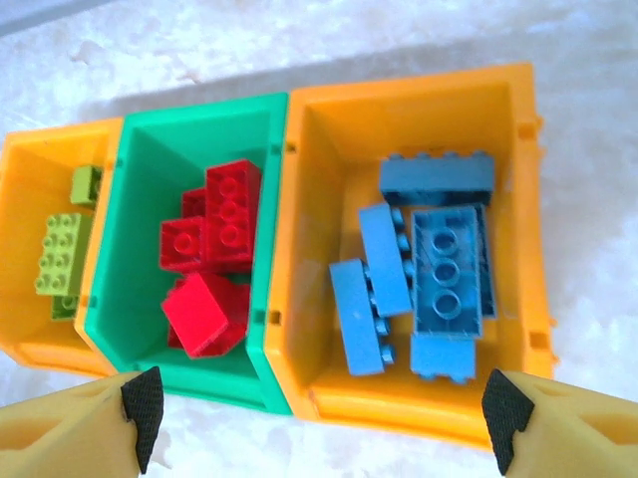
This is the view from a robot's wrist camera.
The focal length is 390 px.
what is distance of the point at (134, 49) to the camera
390mm.
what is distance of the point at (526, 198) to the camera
166mm.
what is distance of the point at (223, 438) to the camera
272mm.
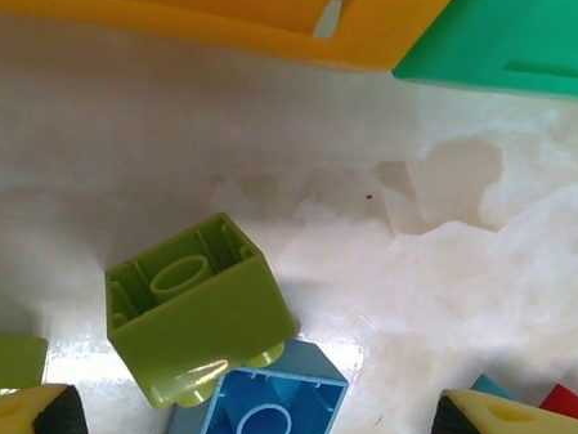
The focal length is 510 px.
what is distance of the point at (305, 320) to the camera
136mm.
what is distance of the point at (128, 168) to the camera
110mm.
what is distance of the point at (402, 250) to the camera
142mm.
